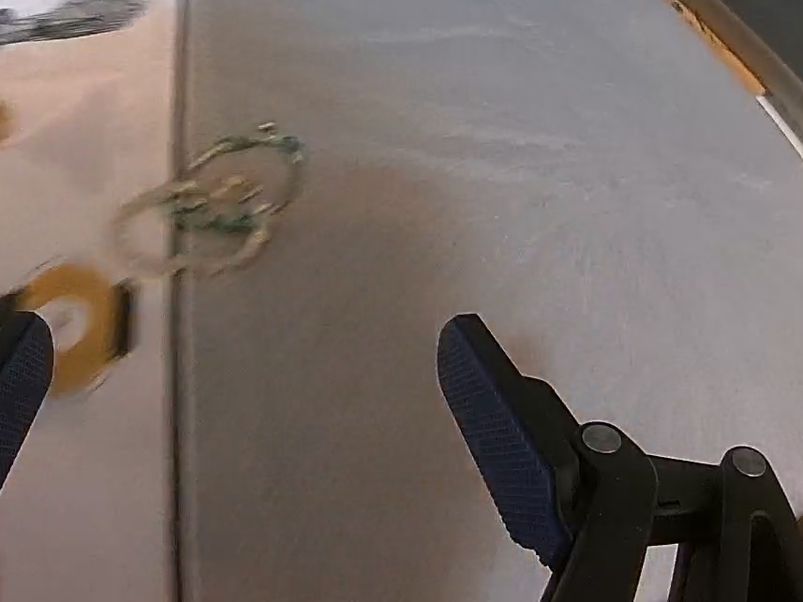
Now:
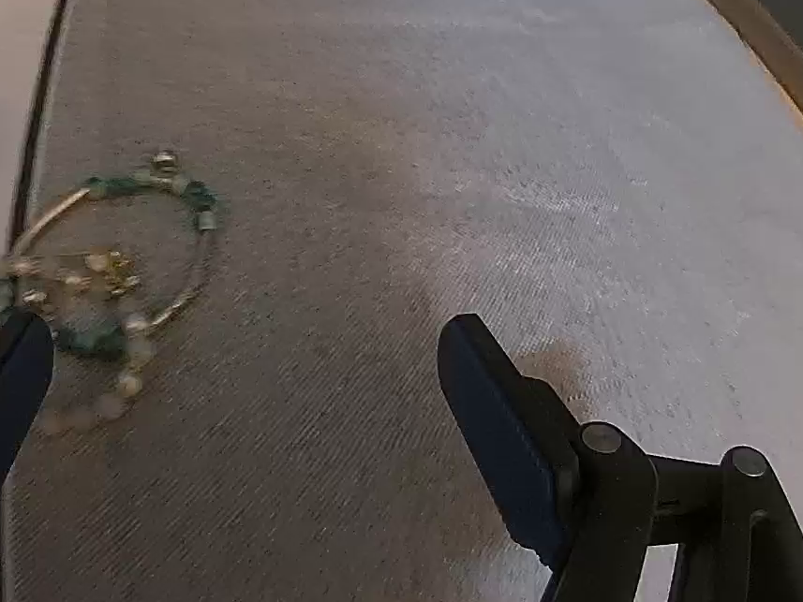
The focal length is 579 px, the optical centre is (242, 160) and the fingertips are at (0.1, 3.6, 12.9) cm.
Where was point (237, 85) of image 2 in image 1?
[311, 82]
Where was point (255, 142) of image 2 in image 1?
[328, 114]
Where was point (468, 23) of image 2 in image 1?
[480, 31]
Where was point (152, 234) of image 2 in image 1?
[264, 165]
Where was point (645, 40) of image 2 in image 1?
[617, 32]
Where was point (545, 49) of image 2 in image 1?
[538, 45]
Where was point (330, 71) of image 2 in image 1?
[379, 70]
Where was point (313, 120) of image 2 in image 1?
[369, 100]
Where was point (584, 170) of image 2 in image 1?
[566, 124]
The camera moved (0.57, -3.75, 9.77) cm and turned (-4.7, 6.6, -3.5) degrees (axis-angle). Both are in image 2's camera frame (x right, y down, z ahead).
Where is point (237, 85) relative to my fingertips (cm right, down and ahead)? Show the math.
Same point in image 1: (311, 82)
Lens distortion: small
With the camera's turn undone = (311, 82) rotated by (4.7, -6.6, 3.5) degrees = (251, 36)
Shift in y = 36 − 85 = -49 px
Pixels from centre = 36 − 160 = -124 px
Depth = (focal length × move down − pixels from centre × move ahead) / shift = (579 × (-3.75) − (-124) × 9.77) / (-49) = (-2171.25 − (-1211.48)) / (-49) = -959.77 / (-49) = 19.6 cm
Right of the camera = (x − centre x) × depth / focal length = (237 − 242) × 19.6 / 579 = -0.2 cm
Down from the camera = (y − centre y) × depth / focal length = (85 − 160) × 19.6 / 579 = -2.5 cm
From the fingertips = (right, down, depth) − fingertips = (-0.2, -2.5, 19.6) − (0.1, 3.6, 12.9) = (-0.3, -6.1, 6.7) cm
Would the fingertips close on that exact spot? no
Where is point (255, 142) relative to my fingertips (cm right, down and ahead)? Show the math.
Same point in image 1: (328, 114)
Lens distortion: small
With the camera's turn undone = (328, 114) rotated by (4.7, -6.6, 3.5) degrees = (265, 70)
Shift in y = 70 − 142 = -72 px
Pixels from centre = 70 − 160 = -90 px
Depth = (focal length × move down − pixels from centre × move ahead) / shift = (579 × (-3.75) − (-90) × 9.77) / (-72) = (-2171.25 − (-879.3)) / (-72) = -1291.95 / (-72) = 17.9 cm
Right of the camera = (x − centre x) × depth / focal length = (255 − 242) × 17.9 / 579 = 0.4 cm
Down from the camera = (y − centre y) × depth / focal length = (142 − 160) × 17.9 / 579 = -0.6 cm
From the fingertips = (right, down, depth) − fingertips = (0.4, -0.6, 17.9) − (0.1, 3.6, 12.9) = (0.3, -4.2, 5.0) cm
Would the fingertips close on that exact spot? no
